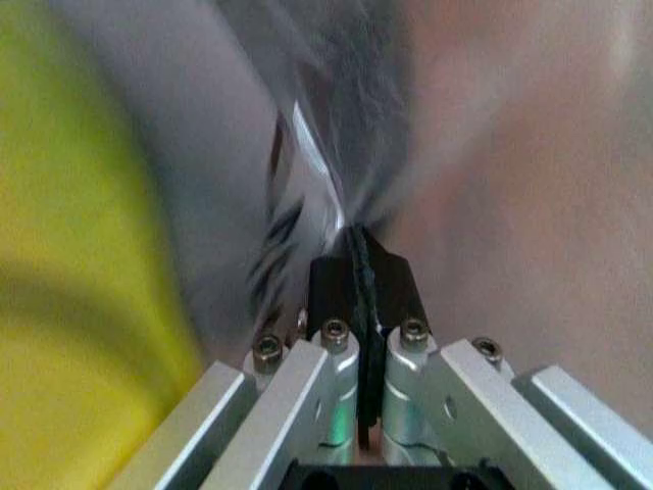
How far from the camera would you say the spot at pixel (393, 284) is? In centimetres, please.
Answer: approximately 11.0 centimetres
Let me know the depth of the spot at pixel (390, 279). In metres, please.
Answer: approximately 0.112 metres
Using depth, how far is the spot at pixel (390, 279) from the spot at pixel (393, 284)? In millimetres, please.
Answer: approximately 2 millimetres
